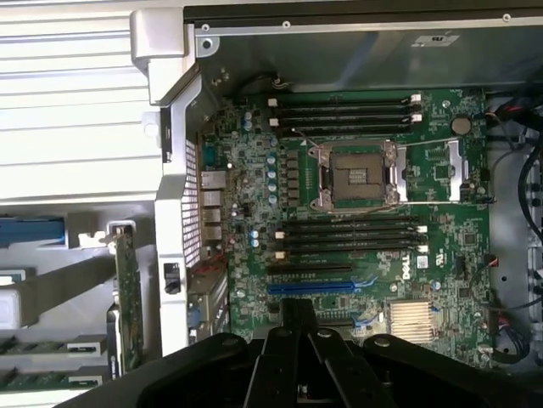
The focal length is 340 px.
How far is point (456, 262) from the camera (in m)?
0.357
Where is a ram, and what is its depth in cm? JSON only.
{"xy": [52, 347], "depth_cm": 36.4}
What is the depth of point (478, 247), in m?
0.357
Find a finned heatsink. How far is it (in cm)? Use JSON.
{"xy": [409, 318], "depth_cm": 35.5}
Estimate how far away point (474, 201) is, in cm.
35.4
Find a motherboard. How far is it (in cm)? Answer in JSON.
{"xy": [254, 169], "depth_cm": 35.6}
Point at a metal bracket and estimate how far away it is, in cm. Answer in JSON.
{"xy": [114, 344], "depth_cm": 30.0}
